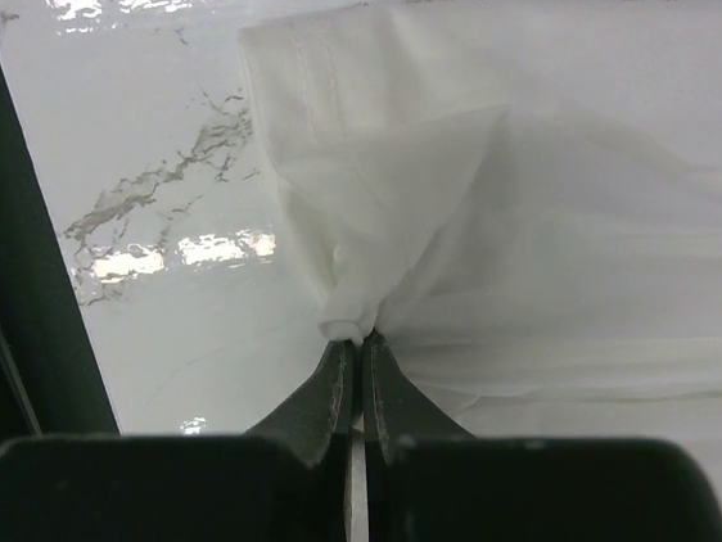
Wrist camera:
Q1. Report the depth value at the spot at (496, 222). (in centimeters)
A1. I'd say 14.1 cm.

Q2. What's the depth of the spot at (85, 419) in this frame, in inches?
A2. It's roughly 6.3 in from the lens.

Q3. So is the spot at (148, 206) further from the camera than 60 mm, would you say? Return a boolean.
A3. True

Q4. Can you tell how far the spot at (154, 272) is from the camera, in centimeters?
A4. 14.5 cm, roughly.

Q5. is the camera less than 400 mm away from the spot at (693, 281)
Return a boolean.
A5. True

